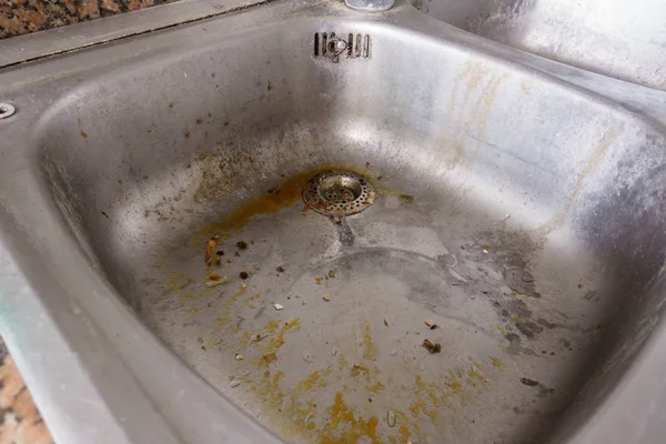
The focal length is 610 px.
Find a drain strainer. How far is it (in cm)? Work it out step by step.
Pixel: (339, 193)
Edge pixels: (303, 193), (375, 193)
Apparent span = 375 − 303 = 72 px
Real span ≈ 7.5 cm
Distance from the camera = focal length × real span ÷ apparent span = 610 × 7.5 ÷ 72 = 63.5 cm
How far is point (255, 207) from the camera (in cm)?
60.2
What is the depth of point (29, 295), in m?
0.352
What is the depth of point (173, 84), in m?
0.546
